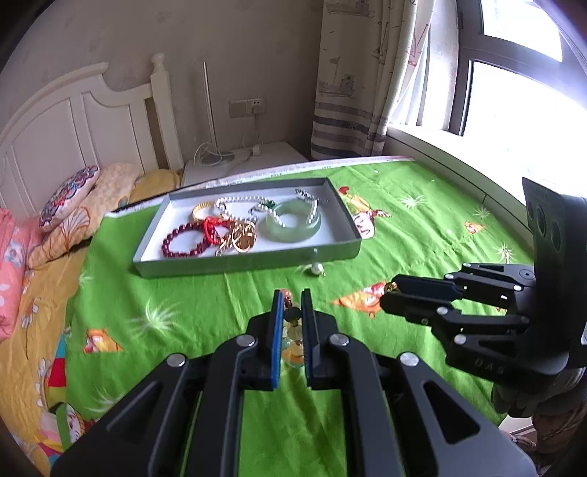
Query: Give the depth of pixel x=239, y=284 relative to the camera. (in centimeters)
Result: Roughly 25.3 centimeters.
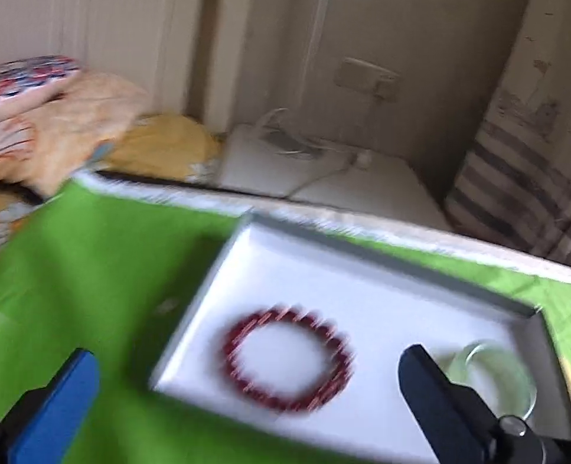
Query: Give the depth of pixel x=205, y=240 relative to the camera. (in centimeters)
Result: Roughly 29.2 centimeters.
